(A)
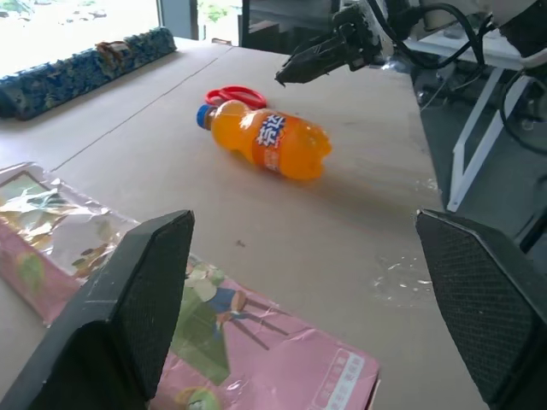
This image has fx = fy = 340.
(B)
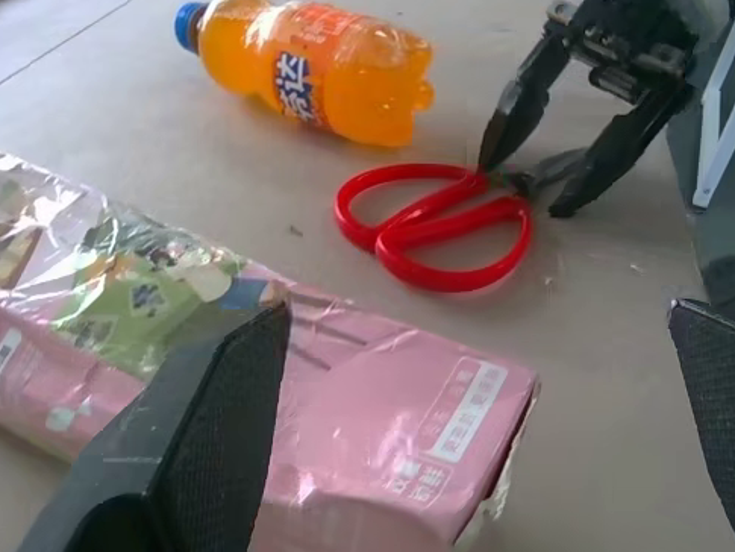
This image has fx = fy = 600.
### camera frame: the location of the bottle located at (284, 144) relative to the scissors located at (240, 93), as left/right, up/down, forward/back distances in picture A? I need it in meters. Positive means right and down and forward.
[+0.06, +0.11, -0.18]

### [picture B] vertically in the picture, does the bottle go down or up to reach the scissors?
down

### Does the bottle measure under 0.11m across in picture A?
yes

